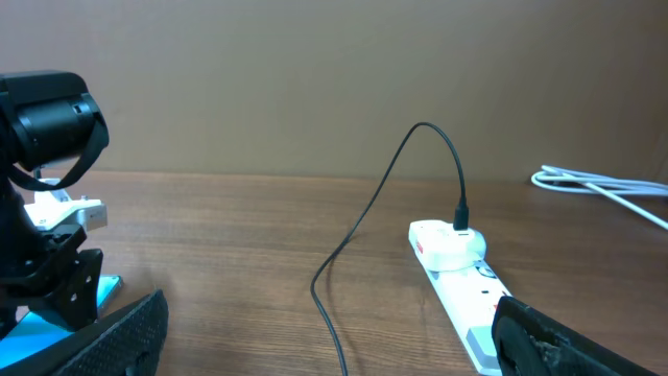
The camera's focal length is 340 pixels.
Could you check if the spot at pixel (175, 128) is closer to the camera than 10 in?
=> nope
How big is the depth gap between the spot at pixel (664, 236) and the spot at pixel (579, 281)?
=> around 3.2 in
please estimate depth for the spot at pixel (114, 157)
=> around 26.6 in
